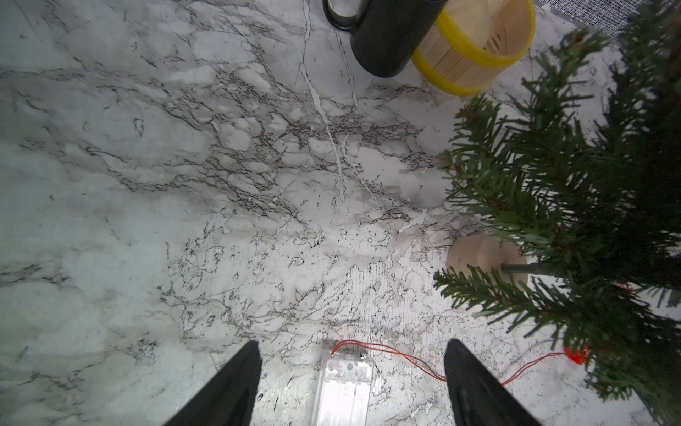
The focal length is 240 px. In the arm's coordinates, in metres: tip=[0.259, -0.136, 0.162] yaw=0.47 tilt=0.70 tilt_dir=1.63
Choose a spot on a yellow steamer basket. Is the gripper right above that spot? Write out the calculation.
Yellow steamer basket: pixel (457, 65)
Where the gripper would land: (299, 296)
Offset right in the image ≈ 0.174 m
Offset up in the image ≈ 0.250 m
Image right, in the arm's axes = (cos(yaw), sin(yaw)) = (cos(0.47), sin(0.47)) = (0.892, 0.453)
Image up, in the arm's axes = (-sin(yaw), cos(yaw)) = (-0.453, 0.892)
Move = offset right × image right + offset up × image up = 0.174 × (0.892, 0.453) + 0.250 × (-0.453, 0.892) = (0.042, 0.302) m
Goal = tip + move = (0.259, -0.136) + (0.042, 0.302) = (0.301, 0.166) m
Distance to move = √(0.042² + 0.302²) = 0.305 m
Lined up (within 0.02 m)? 0.305 ≥ 0.02, so no
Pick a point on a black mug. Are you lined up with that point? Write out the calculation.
Black mug: pixel (388, 27)
Where the gripper would land: (299, 296)
Offset right in the image ≈ 0.072 m
Offset up in the image ≈ 0.247 m
Image right, in the arm's axes = (cos(yaw), sin(yaw)) = (cos(0.47), sin(0.47)) = (0.892, 0.453)
Image up, in the arm's axes = (-sin(yaw), cos(yaw)) = (-0.453, 0.892)
Move = offset right × image right + offset up × image up = 0.072 × (0.892, 0.453) + 0.247 × (-0.453, 0.892) = (-0.048, 0.253) m
Goal = tip + move = (0.259, -0.136) + (-0.048, 0.253) = (0.211, 0.117) m
Distance to move = √((-0.048)² + 0.253²) = 0.258 m
Lined up (within 0.02 m)? 0.258 ≥ 0.02, so no
